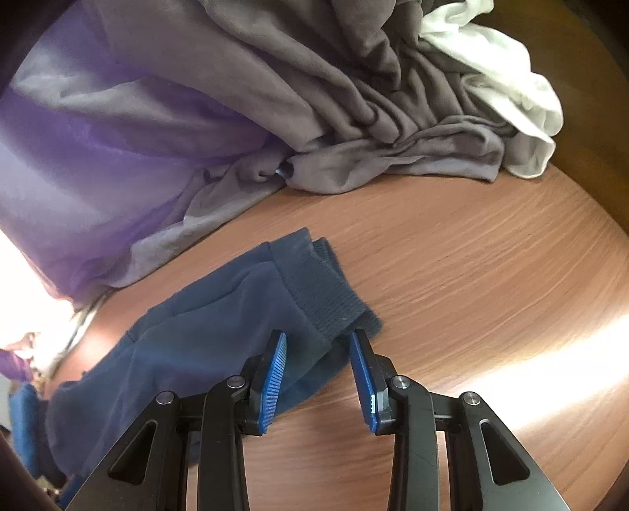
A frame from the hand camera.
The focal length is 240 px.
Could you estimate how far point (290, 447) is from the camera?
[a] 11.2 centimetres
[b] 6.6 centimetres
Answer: [a]
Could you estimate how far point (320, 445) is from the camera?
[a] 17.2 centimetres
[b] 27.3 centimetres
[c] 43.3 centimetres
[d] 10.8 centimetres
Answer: [d]
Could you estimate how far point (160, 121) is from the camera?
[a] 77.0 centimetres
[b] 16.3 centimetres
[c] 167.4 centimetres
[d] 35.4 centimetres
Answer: [b]
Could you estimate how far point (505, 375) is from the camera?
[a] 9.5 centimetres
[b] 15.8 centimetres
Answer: [a]
